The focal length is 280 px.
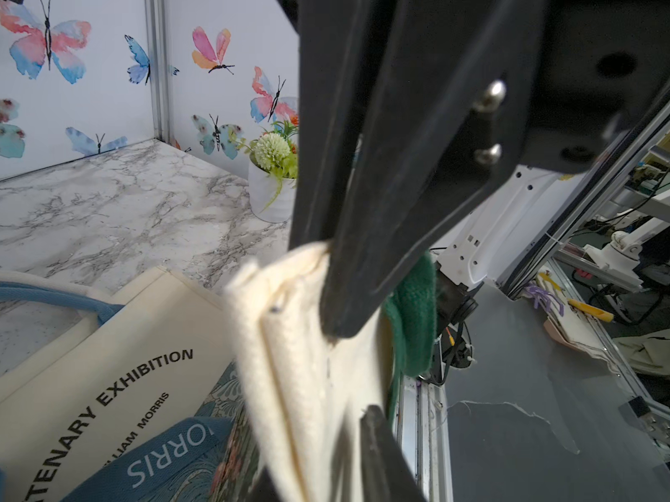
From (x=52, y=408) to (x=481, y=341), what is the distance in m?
0.635

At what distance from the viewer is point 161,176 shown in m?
0.630

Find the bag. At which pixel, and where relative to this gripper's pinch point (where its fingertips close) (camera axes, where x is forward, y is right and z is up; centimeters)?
(124,369), offset (21.4, -23.4, -7.2)

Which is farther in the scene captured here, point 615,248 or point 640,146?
point 615,248

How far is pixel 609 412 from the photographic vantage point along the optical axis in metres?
0.528

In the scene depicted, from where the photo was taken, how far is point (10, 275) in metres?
0.341

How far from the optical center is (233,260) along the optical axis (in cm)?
51.0

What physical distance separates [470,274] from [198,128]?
74.7 cm

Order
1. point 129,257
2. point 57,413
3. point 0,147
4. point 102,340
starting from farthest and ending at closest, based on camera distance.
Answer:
point 0,147 > point 129,257 > point 102,340 > point 57,413

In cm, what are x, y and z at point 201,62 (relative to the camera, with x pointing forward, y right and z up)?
(68.1, -32.1, 42.3)

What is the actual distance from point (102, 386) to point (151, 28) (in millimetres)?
726

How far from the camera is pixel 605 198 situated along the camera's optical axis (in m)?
0.582

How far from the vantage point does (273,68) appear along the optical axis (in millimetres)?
652

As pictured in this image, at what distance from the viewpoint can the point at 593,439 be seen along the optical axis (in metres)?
0.468

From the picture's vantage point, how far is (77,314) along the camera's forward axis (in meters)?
0.353

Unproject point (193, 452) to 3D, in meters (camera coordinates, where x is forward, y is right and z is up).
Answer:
(0.266, -0.136, -0.182)

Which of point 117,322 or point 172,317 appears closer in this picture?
point 117,322

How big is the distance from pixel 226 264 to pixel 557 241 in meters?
0.716
